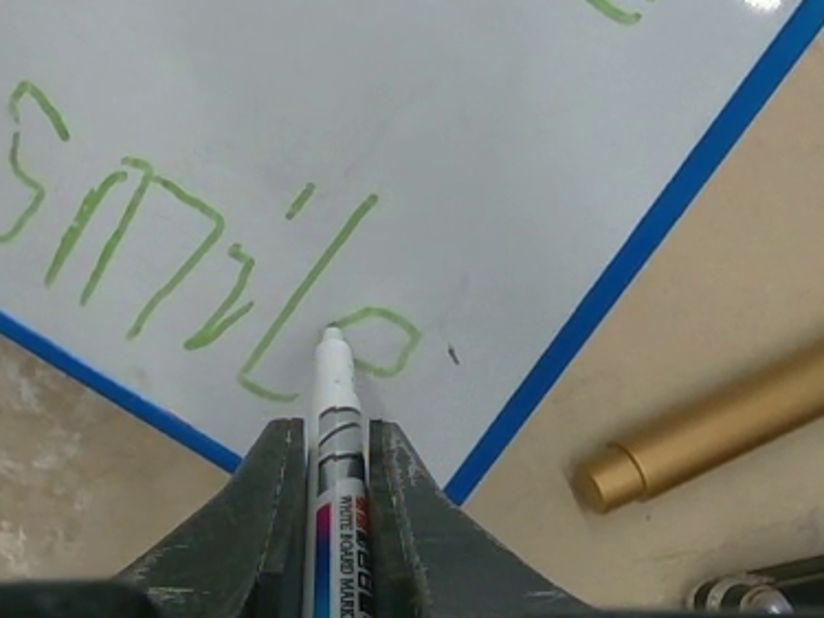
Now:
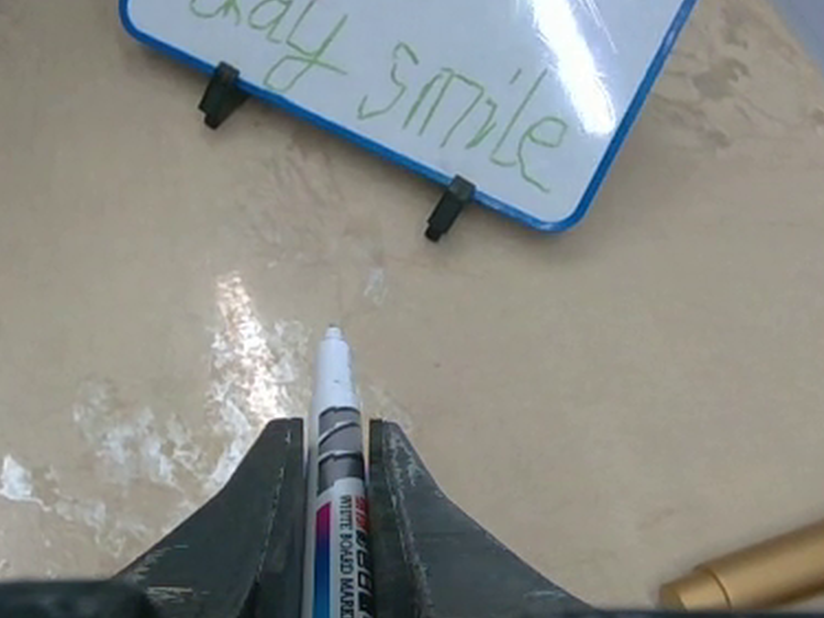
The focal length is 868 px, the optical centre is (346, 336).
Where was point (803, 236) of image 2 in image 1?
hidden
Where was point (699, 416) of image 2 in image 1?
hidden
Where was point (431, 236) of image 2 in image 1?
hidden
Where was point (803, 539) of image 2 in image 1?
[719, 405]
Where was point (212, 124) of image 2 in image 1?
out of view
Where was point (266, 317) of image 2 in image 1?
hidden
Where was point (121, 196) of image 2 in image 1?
out of view
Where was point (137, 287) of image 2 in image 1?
out of view
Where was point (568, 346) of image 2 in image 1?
hidden
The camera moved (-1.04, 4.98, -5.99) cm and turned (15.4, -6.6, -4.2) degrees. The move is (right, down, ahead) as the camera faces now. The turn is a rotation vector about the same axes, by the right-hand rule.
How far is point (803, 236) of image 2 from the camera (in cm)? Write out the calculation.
Match in image 1: hidden, so can't triangulate
Depth ≈ 52.5 cm
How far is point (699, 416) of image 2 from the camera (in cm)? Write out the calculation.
Match in image 1: hidden, so can't triangulate
Depth ≈ 46.2 cm
